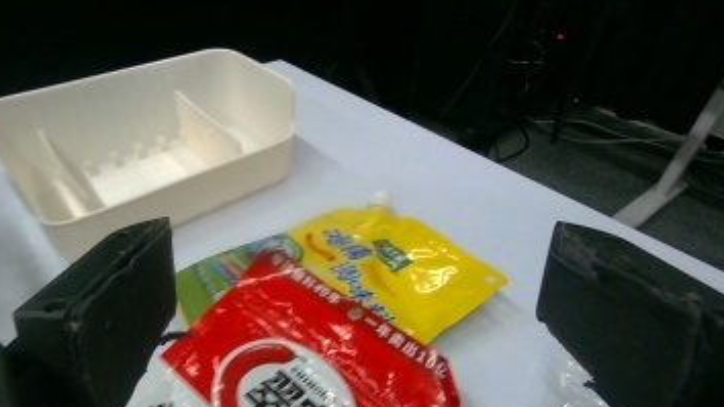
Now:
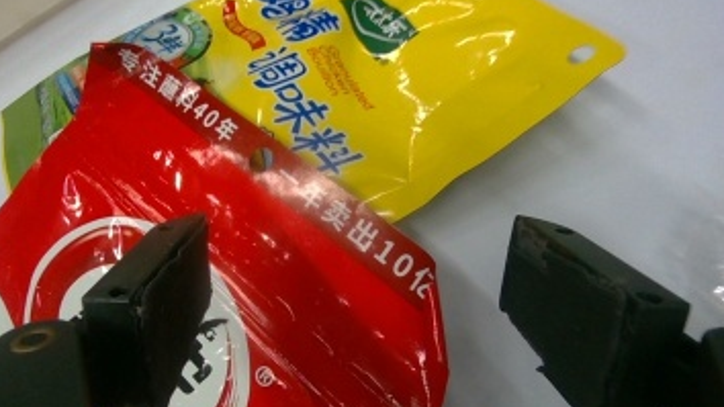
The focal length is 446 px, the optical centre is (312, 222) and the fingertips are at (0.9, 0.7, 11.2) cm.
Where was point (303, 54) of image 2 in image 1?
[358, 266]
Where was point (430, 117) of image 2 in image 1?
[424, 302]
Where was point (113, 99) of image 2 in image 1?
[264, 277]
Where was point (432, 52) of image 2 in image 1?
[420, 272]
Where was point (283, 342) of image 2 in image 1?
[374, 401]
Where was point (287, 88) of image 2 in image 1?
[353, 282]
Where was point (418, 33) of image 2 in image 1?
[412, 262]
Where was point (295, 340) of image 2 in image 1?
[381, 400]
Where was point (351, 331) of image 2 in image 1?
[408, 395]
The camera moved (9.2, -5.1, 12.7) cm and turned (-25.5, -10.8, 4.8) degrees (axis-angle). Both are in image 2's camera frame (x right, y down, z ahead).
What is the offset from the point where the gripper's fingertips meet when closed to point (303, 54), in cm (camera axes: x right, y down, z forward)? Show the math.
Match in image 1: (358, 266)
Lens distortion: small
Without the rotation = (358, 266) rotated by (25.5, 10.8, -4.8) degrees = (448, 50)
Parallax in x = 448 - 303 = 145 px
Pixels from centre = 448 - 312 = 136 px
Depth = (focal length * move right - pixels from centre * move ahead) / parallax = (446 * 9.2 - 136 * 12.7) / 145 = (4103.2 - 1727.2) / 145 = 2376 / 145 = 16.4 cm
Right of the camera = (x - centre x) * depth / focal length = (303 - 312) * 16.4 / 446 = -0.3 cm
Down from the camera = (y - centre y) * depth / focal length = (54 - 222) * 16.4 / 446 = -6.2 cm
Offset = (right, down, depth) - fingertips = (-0.3, -6.2, 16.4) - (0.9, 0.7, 11.2) = (-1.2, -6.9, 5.2) cm
Between the fingers? no
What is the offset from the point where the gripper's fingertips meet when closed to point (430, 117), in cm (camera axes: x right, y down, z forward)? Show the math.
Match in image 1: (424, 302)
Lens distortion: small
Without the rotation = (424, 302) rotated by (25.5, 10.8, -4.8) degrees = (523, 83)
Parallax in x = 523 - 430 = 93 px
Pixels from centre = 523 - 312 = 211 px
Depth = (focal length * move right - pixels from centre * move ahead) / parallax = (446 * 9.2 - 211 * 12.7) / 93 = (4103.2 - 2679.7) / 93 = 1423.5 / 93 = 15.3 cm
Right of the camera = (x - centre x) * depth / focal length = (430 - 312) * 15.3 / 446 = 4.0 cm
Down from the camera = (y - centre y) * depth / focal length = (117 - 222) * 15.3 / 446 = -3.6 cm
Offset = (right, down, depth) - fingertips = (4.0, -3.6, 15.3) - (0.9, 0.7, 11.2) = (3.1, -4.3, 4.1) cm
Between the fingers? no
